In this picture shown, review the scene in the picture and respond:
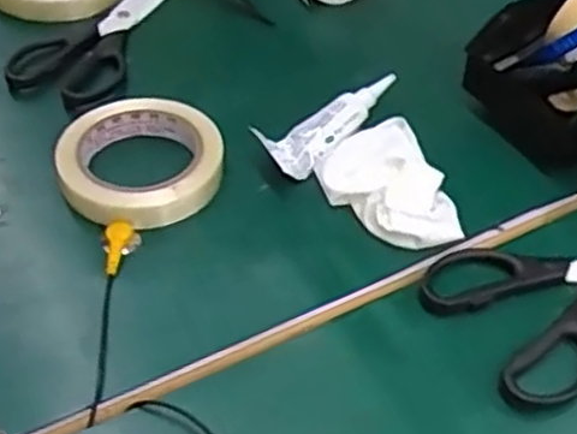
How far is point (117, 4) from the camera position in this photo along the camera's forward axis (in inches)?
29.15

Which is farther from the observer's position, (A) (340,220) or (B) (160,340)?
(A) (340,220)

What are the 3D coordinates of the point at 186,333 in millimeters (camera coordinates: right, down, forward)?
(-58, 67, 490)

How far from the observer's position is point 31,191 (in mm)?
582

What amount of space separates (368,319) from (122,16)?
38.6cm

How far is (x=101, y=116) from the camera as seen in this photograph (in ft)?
1.980

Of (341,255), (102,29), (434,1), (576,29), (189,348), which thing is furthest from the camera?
(434,1)

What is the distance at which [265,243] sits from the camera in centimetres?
54.8

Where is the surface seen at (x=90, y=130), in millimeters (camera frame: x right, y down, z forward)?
(-139, -61, 595)

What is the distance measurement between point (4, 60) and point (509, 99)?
398 millimetres

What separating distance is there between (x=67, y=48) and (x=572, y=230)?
41.4 cm

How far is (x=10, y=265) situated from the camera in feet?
1.762

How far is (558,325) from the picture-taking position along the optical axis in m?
0.498

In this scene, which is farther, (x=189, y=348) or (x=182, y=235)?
(x=182, y=235)

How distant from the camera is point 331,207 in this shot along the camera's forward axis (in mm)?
565

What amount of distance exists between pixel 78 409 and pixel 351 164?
241 millimetres

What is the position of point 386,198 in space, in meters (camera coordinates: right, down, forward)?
(0.061, -0.011, 0.538)

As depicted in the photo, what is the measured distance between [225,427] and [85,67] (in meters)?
0.344

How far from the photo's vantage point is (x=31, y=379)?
46.5 centimetres

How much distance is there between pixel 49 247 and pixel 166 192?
0.084 meters

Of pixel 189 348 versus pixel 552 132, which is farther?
pixel 552 132

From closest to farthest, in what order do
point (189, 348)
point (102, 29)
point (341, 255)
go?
point (189, 348) → point (341, 255) → point (102, 29)

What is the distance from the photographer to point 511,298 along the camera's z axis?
0.514m
